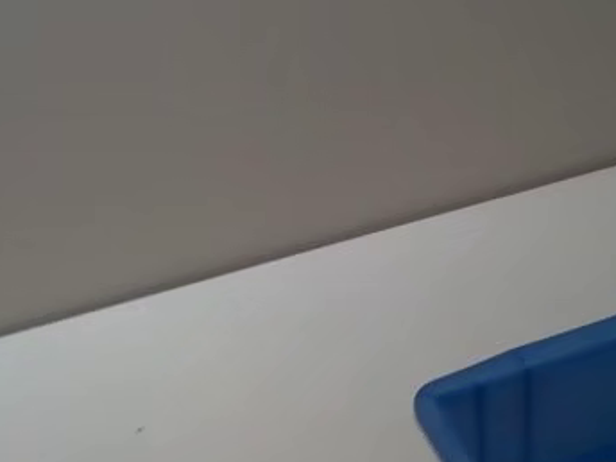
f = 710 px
Give the depth of the box at pixel (579, 346) relative to the camera. Roughly is fine. Reply in plain English.

The box at pixel (579, 346) has a depth from the camera of 11 inches.

Can you estimate how far the point at (351, 378) is from the box at pixel (579, 346)? Roughly is fine. Reply in plain English.

A straight line from the box at pixel (579, 346) to the point at (351, 378) would be 6 inches long.

What's the camera depth reading for the point at (59, 215)? Roughly is fine. Reply in plain English.

In camera coordinates, the point at (59, 215) has a depth of 19 inches.

